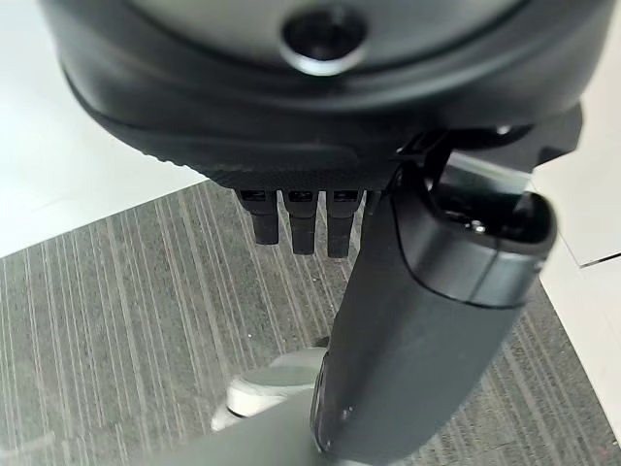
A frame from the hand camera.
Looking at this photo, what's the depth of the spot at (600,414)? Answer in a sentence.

Seen from the camera, the spot at (600,414) lies at a depth of 0.465 metres.

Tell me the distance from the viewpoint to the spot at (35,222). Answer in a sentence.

The camera is separated from the spot at (35,222) by 0.592 metres.

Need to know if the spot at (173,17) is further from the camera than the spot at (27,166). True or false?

false

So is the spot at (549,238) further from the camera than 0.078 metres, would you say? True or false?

false

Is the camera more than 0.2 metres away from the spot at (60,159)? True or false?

true

